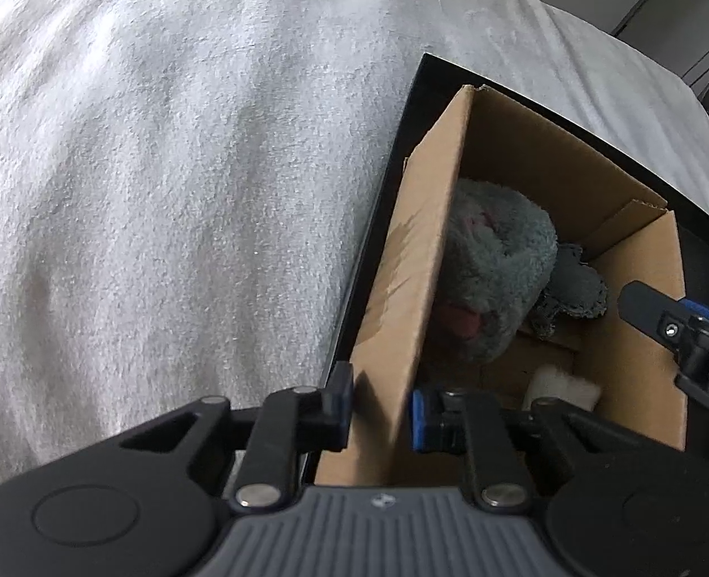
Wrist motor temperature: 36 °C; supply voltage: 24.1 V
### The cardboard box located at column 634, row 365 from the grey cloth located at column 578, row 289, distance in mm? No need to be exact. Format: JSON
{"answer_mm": 58}

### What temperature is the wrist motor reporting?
The wrist motor is reporting 36 °C.

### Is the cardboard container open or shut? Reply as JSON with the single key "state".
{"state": "open"}

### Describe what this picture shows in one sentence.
A black robot gripper is held over an open brown cardboard box containing a fluffy grey object and a few smaller items, beside a large pale grey-white cloth.

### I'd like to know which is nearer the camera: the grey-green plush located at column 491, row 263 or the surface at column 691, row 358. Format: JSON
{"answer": "surface at column 691, row 358"}

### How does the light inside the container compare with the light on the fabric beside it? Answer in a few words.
Darker and more shadowed inside

